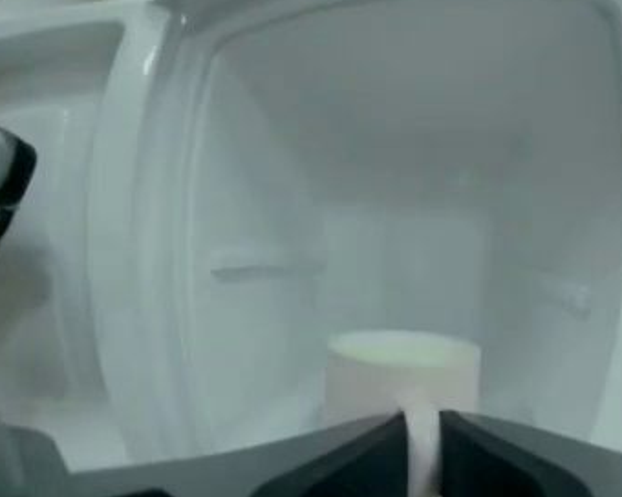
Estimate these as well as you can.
**Question:** Is the gap between the camera and pixel (445, 322) smaller than 4 inches?
Options: No | Yes
**Answer:** No

**Question:** What's the camera depth reading for pixel (412, 227)?
Options: 6 inches | 10 inches
**Answer:** 10 inches

**Question:** Which lies at the greater depth: pixel (348, 209) or pixel (251, 267)?
Options: pixel (251, 267) | pixel (348, 209)
**Answer:** pixel (348, 209)

**Question:** If you measured straight from pixel (189, 101) to pixel (436, 488) with a ruler, what would you get?
Options: 10 inches | 2 inches | 5 inches
**Answer:** 10 inches

